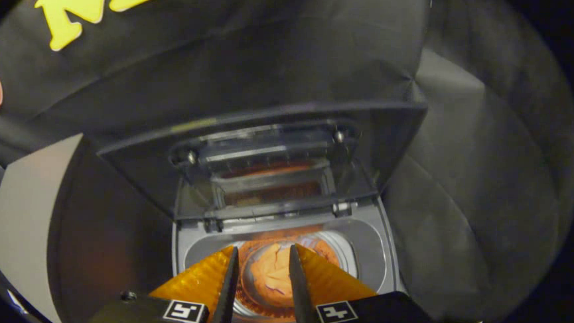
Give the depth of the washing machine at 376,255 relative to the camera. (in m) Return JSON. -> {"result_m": 0.289}
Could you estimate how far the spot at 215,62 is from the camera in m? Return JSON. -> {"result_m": 0.489}
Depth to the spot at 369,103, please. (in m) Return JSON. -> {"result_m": 0.191}
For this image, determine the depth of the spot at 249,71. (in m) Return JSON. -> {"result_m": 0.560}
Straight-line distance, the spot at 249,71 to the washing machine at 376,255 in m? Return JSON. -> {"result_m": 0.595}
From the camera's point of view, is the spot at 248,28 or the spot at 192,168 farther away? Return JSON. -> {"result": "spot at 248,28"}
